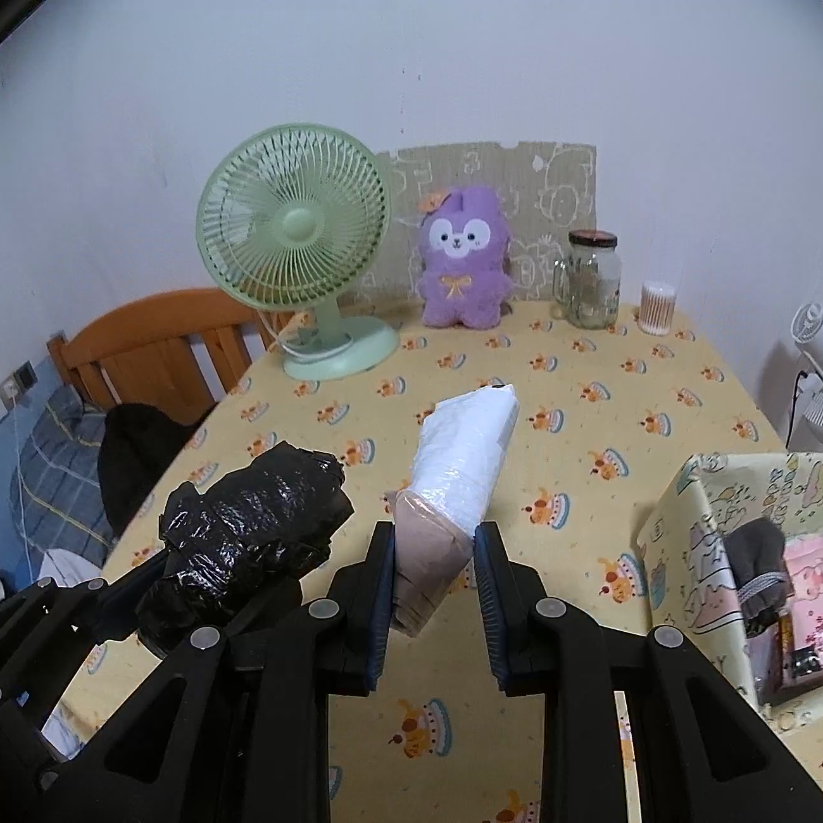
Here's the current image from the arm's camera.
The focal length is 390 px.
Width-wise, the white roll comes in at 28 mm.
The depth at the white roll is 128 mm.
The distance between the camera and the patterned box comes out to 168 mm.
